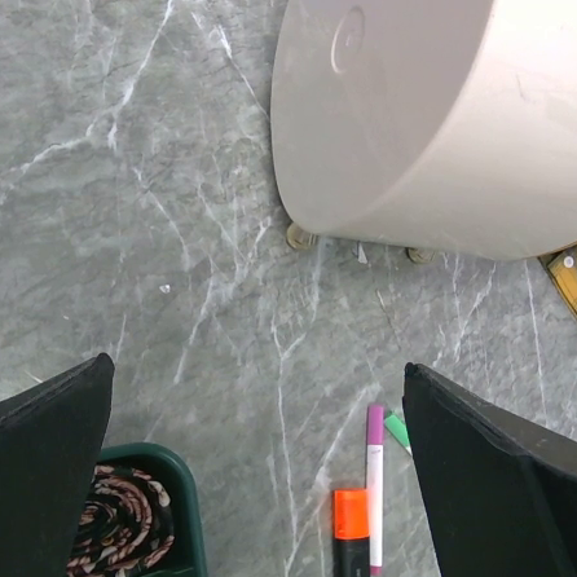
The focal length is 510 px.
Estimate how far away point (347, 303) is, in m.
0.42
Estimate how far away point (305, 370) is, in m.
0.39
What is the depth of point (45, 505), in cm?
10.7
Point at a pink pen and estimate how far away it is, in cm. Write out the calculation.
Location: (374, 483)
Opposite edges: (373, 575), (376, 404)
Size in the image = √((376 - 373)² + (575 - 404)²) = 171 px
Real size ≈ 12.4 cm
Depth = focal length × real size / size in the image = 510 × 12.4 / 171 = 37.0 cm
